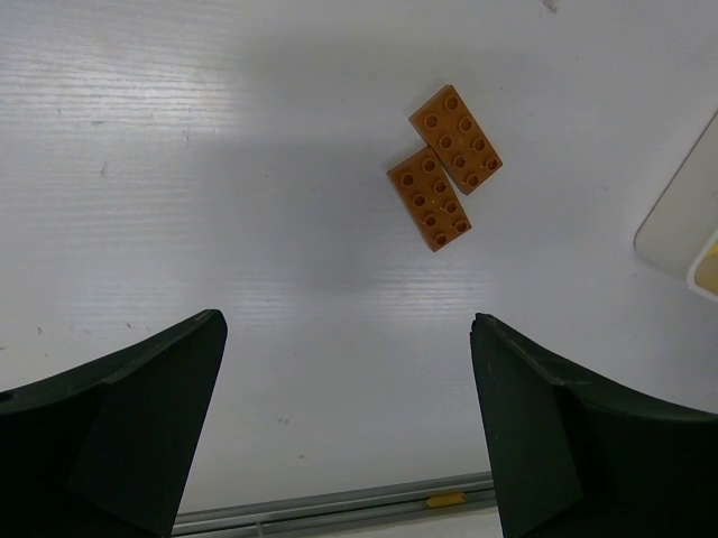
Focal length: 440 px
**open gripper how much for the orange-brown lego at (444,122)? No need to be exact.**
About 3cm, judging by the image.

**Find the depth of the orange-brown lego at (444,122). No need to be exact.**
About 27cm from the camera.

